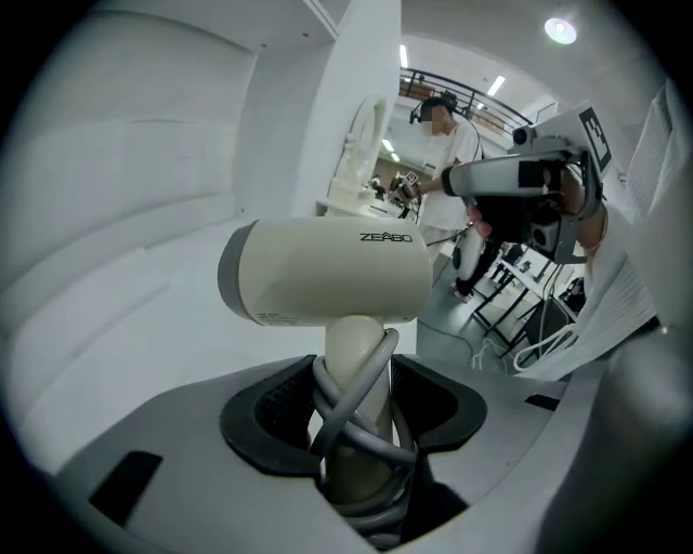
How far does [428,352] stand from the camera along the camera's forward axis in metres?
1.23

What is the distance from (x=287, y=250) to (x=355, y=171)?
1271mm

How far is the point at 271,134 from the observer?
30.4cm

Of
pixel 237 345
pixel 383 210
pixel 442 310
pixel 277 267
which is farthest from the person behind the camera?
pixel 442 310

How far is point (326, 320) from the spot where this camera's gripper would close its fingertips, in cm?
4.1

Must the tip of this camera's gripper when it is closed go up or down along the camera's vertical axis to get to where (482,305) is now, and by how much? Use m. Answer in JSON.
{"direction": "down", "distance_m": 0.317}

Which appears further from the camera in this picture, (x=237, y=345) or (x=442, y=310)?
(x=442, y=310)

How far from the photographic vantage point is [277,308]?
0.08 meters

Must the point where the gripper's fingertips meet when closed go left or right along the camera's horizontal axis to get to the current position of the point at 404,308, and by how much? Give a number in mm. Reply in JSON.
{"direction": "right", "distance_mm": 21}

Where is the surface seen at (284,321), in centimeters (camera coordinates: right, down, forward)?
(-3.7, 2.6, 8.8)

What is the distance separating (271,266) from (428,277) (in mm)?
78

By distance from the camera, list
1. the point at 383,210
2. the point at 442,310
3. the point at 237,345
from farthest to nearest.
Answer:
the point at 442,310 > the point at 383,210 > the point at 237,345

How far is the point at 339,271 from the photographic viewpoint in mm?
77

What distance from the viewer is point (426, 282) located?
0.253ft

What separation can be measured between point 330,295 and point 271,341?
0.17 metres

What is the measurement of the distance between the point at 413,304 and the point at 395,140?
507.0 cm

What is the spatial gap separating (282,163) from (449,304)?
6.970ft

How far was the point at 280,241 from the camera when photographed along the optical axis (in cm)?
7.9

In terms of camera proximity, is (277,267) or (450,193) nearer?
(277,267)

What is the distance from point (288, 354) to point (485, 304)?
7.874 feet

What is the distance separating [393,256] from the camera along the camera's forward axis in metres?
0.08

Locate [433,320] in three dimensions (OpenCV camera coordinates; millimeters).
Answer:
(862, 451, 1533)

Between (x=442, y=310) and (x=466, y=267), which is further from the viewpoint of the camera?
(x=442, y=310)

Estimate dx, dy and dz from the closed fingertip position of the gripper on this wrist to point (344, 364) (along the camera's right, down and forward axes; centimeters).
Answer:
(-1.0, -0.9, -3.3)

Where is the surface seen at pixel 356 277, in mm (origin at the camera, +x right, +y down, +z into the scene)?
(4, 0, 77)

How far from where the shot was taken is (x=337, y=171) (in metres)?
0.97

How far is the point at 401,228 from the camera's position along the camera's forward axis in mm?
84
